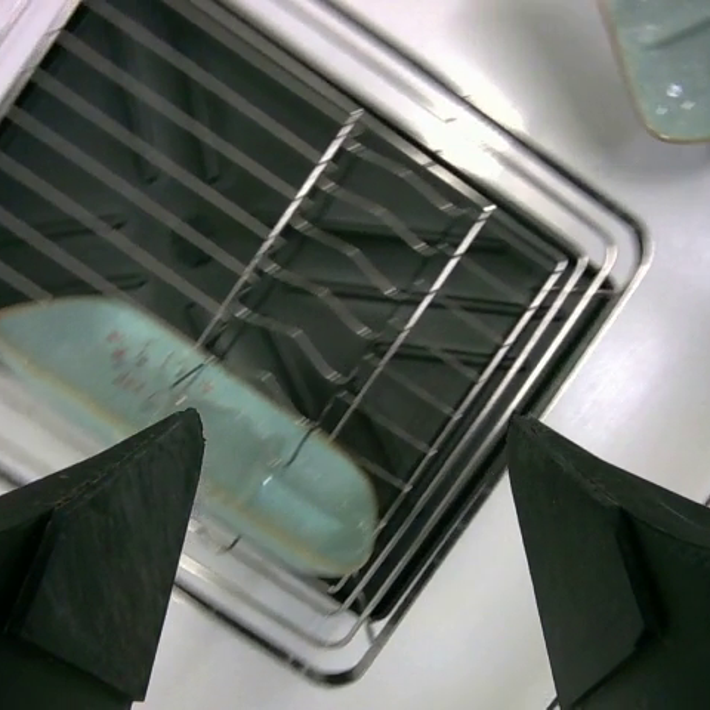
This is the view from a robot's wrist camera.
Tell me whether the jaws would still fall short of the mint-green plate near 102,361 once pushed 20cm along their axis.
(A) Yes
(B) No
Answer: (B)
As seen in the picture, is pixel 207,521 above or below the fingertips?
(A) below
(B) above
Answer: (A)
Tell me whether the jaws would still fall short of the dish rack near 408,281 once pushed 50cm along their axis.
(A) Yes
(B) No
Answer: (B)
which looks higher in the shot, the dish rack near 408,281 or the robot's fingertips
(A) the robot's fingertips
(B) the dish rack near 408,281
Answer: (B)
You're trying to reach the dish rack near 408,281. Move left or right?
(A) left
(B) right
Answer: (B)
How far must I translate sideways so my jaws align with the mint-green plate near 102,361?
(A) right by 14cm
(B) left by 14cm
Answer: (B)
